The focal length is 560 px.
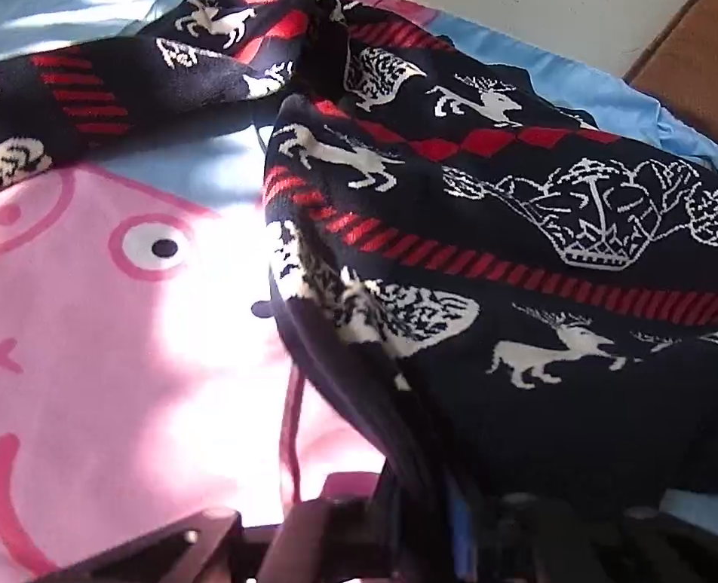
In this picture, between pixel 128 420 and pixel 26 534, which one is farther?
pixel 128 420

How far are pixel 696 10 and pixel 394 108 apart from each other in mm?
450

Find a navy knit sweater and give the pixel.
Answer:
[569,245]

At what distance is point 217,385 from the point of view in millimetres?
161

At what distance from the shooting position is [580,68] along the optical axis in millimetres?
561

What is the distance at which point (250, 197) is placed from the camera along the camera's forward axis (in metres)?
0.23

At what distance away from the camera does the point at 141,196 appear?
206mm

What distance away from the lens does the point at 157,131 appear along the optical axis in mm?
239

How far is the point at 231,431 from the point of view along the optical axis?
152 millimetres

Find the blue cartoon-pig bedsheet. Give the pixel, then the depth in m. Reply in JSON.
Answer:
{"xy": [40, 367], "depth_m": 0.142}

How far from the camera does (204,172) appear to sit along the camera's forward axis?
230 millimetres

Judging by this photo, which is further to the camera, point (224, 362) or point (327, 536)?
point (224, 362)

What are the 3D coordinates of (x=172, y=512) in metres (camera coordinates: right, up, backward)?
(-0.049, -0.054, -0.129)

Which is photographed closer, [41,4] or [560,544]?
[560,544]

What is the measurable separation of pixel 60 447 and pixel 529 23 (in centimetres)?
58.1

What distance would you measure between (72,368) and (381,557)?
0.11 metres

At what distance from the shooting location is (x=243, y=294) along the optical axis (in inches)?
7.45

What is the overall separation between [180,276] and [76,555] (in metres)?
0.10

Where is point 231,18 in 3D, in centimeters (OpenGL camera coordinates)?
(-8.0, 16.4, -30.5)
